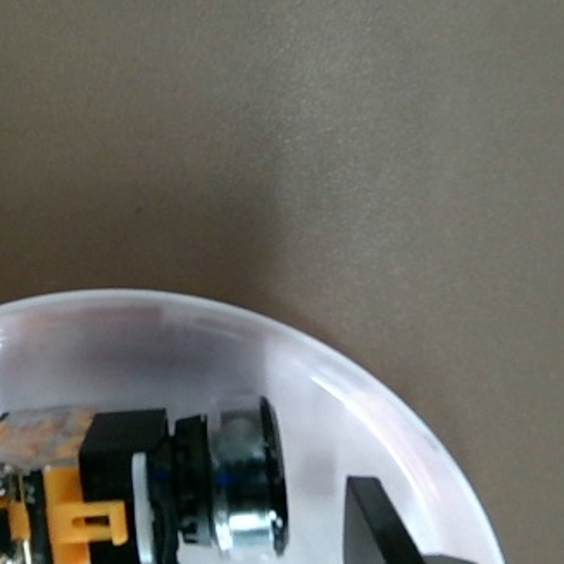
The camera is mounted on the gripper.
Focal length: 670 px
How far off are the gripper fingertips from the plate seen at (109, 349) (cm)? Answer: 3.7
